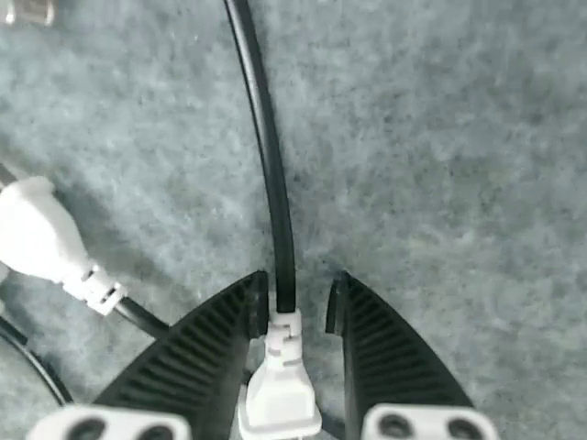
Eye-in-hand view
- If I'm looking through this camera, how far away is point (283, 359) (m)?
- 0.12 m
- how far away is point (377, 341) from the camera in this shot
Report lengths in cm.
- 10 cm
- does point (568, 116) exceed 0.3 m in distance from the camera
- no
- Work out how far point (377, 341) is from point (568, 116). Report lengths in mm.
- 78 mm
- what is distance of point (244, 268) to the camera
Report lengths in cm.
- 12 cm
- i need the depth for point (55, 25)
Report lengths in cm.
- 10 cm
